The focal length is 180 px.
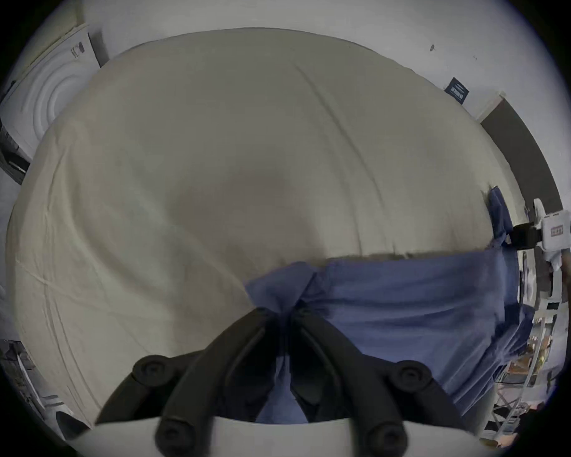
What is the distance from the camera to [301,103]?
174 millimetres

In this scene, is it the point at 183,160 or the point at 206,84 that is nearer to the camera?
the point at 183,160

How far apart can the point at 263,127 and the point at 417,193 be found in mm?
176

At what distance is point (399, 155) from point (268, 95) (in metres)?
0.174

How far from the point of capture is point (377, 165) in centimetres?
15.9

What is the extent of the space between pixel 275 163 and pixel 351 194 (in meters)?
0.070

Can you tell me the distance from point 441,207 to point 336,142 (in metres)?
0.151

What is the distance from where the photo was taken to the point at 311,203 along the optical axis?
0.136m

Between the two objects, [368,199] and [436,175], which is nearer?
[368,199]

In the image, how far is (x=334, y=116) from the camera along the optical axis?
0.174 m

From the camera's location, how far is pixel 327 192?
14.0 centimetres

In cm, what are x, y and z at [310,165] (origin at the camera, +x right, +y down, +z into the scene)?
(2.2, -5.4, 14.5)

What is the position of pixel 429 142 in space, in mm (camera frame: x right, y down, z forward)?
(232, -138, 200)

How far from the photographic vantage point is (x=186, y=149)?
134 millimetres

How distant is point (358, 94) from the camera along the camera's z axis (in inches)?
7.90

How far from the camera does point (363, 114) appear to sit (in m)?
0.186

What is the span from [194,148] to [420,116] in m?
0.349

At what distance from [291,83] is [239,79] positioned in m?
0.073

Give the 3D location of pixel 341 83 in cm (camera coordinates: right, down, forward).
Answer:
(8.6, -22.4, 20.5)

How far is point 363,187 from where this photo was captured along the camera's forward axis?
0.147m

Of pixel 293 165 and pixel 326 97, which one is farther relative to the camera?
pixel 326 97
